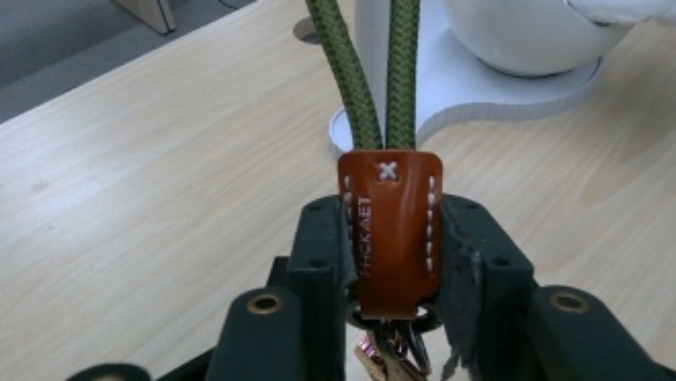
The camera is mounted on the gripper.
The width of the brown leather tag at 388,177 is 0.02 metres.
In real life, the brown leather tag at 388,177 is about 0.03 metres long.
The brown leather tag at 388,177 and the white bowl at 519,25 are 0.23 metres apart.
